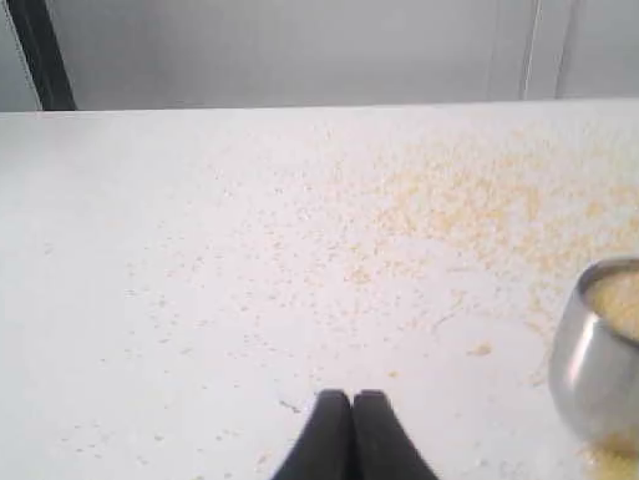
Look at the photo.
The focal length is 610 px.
Q: What is the fingertip distance to the cup at column 633, row 360?
A: about 205 mm
